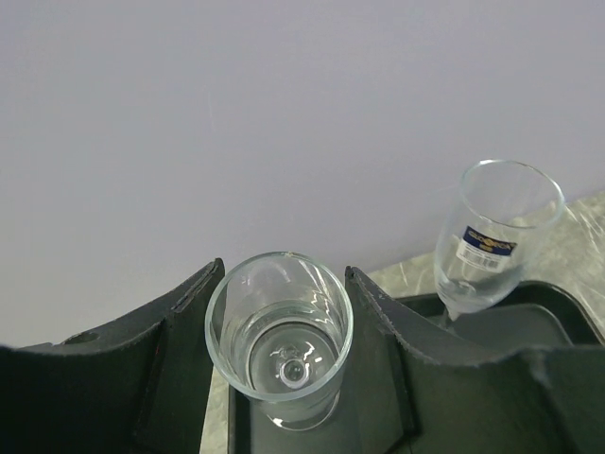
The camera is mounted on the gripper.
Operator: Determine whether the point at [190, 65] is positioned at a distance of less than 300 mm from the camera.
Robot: Yes.
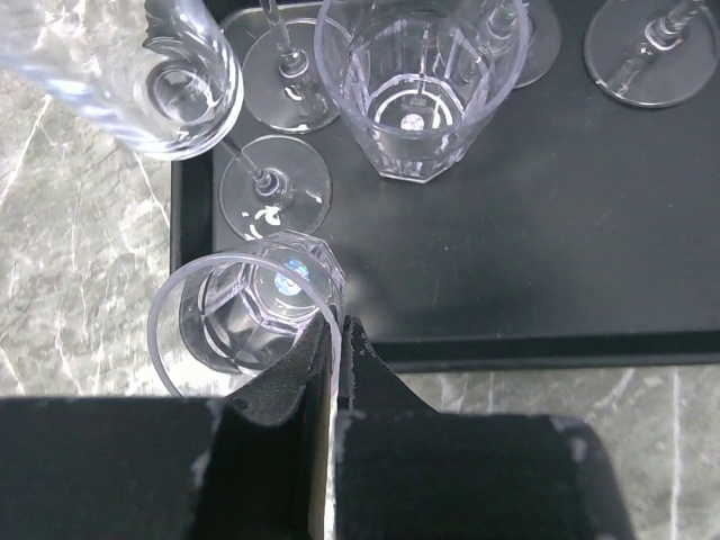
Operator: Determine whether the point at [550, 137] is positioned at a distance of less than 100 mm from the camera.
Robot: No.
